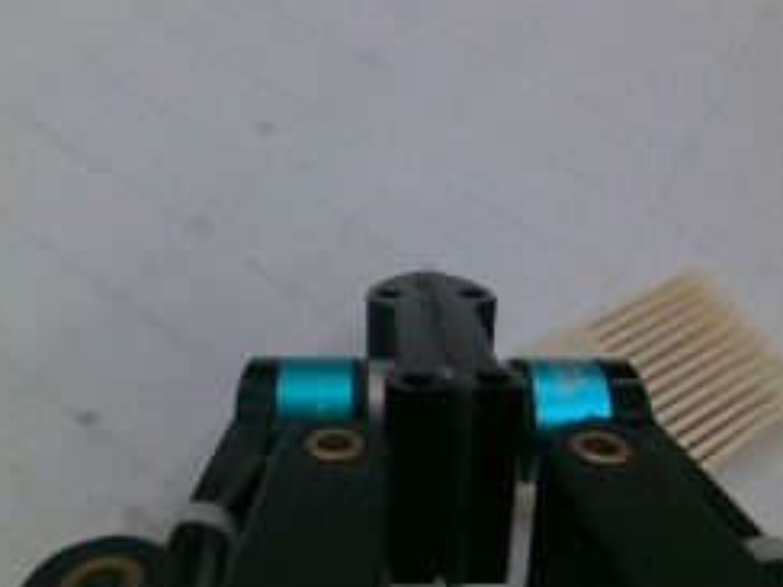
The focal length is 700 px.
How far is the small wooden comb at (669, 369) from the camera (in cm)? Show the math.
Physical span ≈ 2.9 cm
Edge pixels: (613, 308), (737, 443)
Span in pixels = √((737 − 613)² + (443 − 308)²) = 183 px
Depth = focal length × physical span / span in pixels = 700 × 2.9 / 183 = 11.1 cm
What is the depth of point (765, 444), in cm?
11.9
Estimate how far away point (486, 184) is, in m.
0.14
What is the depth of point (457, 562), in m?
0.07
